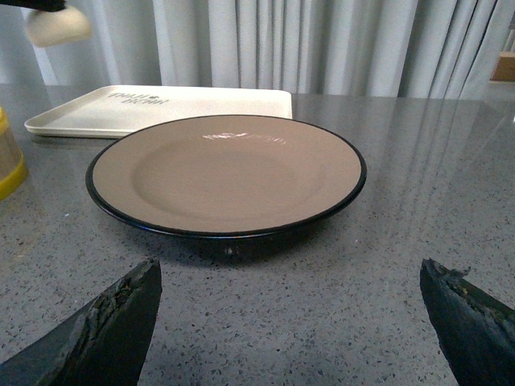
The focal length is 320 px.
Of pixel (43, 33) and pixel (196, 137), pixel (196, 137) is lower.
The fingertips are 89 millimetres off the work surface.
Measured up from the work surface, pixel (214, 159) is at 22 millimetres.
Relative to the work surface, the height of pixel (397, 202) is 0 millimetres.
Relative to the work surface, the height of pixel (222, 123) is 47 millimetres.
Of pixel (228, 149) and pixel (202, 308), pixel (202, 308) is lower.
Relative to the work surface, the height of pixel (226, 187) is 15 millimetres.
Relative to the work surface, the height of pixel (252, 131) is 40 millimetres.
